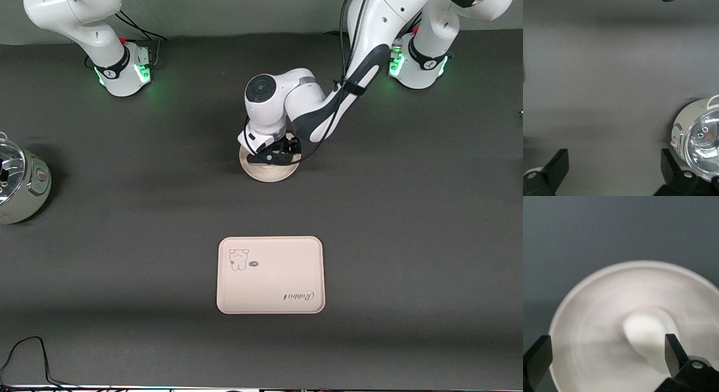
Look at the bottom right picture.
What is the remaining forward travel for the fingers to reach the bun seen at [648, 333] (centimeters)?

4.8

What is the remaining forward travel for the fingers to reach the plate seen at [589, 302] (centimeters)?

4.9

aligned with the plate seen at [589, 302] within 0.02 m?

Nope

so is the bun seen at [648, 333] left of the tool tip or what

Nope

